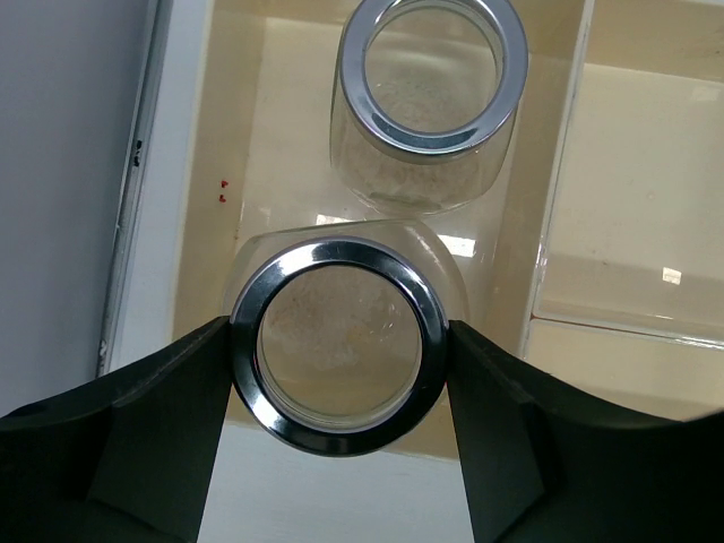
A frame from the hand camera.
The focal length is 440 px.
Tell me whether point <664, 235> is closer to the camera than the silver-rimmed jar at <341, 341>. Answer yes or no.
no
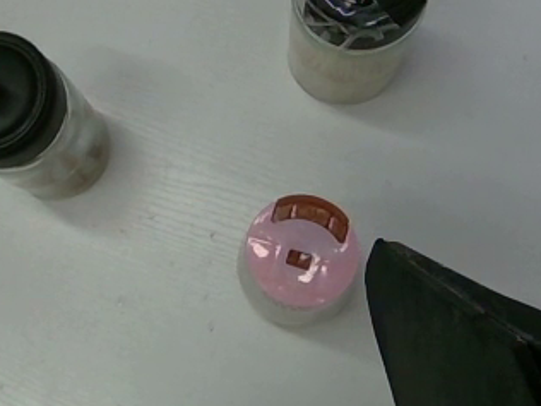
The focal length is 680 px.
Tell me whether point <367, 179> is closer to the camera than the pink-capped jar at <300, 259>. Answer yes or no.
no
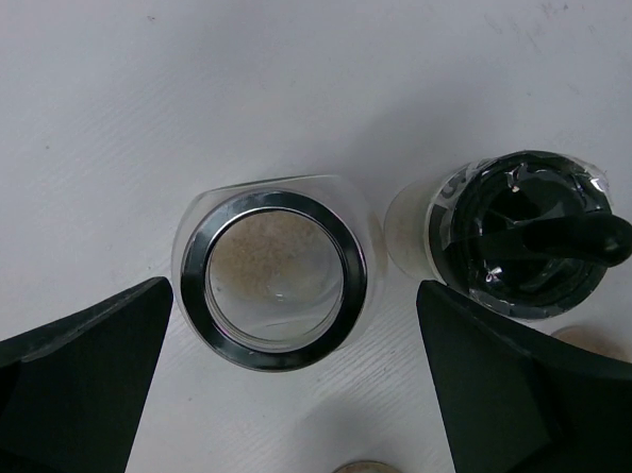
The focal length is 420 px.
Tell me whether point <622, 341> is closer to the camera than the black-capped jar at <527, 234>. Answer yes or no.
no
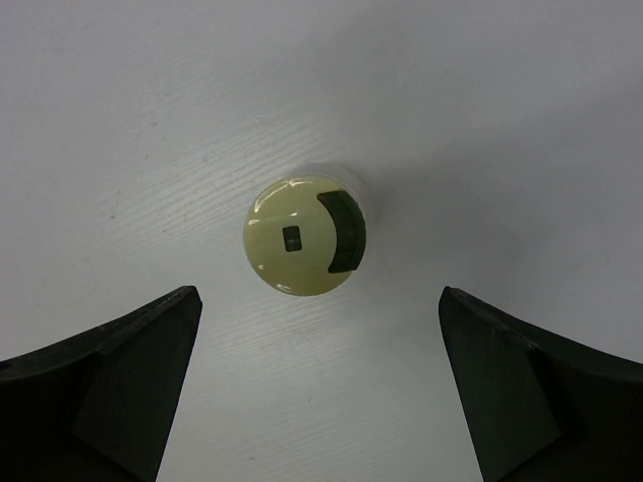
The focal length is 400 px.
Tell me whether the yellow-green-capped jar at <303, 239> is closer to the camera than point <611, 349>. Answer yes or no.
yes
